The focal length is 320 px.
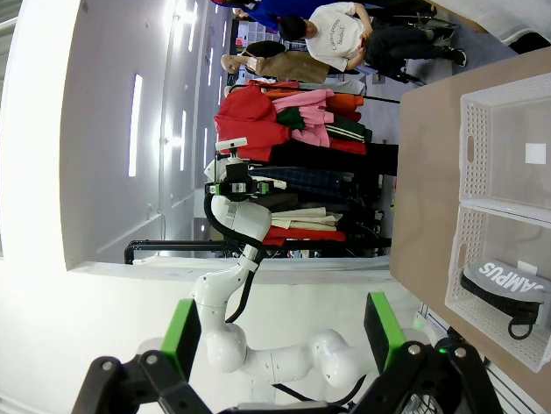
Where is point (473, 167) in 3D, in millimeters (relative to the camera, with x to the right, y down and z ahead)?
(386, -77, 535)

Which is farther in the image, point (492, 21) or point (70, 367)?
point (70, 367)

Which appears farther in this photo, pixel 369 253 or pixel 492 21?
pixel 369 253

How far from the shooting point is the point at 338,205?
78.63 inches

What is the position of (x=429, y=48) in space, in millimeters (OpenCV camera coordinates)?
(927, -957, 1597)

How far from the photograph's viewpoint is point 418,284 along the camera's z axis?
0.81 metres

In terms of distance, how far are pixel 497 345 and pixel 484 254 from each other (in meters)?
0.19

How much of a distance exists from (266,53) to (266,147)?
4.692 ft

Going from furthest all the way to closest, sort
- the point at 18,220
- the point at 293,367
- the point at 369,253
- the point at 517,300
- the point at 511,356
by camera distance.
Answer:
the point at 369,253 > the point at 18,220 > the point at 293,367 > the point at 511,356 > the point at 517,300

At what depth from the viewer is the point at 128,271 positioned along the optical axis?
1.92 metres

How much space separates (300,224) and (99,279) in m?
1.34

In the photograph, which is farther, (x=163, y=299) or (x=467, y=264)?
(x=163, y=299)

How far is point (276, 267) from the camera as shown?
7.156 ft

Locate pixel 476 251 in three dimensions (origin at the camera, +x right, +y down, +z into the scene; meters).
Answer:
(0.408, 0.089, 0.554)

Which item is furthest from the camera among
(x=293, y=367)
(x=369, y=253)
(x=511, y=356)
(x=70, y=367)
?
(x=369, y=253)

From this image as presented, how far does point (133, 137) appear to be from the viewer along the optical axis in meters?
2.87

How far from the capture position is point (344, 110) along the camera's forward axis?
1874 millimetres

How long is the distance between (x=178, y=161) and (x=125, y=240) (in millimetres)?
1967

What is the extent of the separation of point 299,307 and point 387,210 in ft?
4.76

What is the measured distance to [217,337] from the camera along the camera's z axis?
0.81 metres

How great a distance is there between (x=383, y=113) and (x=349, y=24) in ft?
3.92

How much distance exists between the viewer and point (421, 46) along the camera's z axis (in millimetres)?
1603

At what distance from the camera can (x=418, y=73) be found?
2.18m
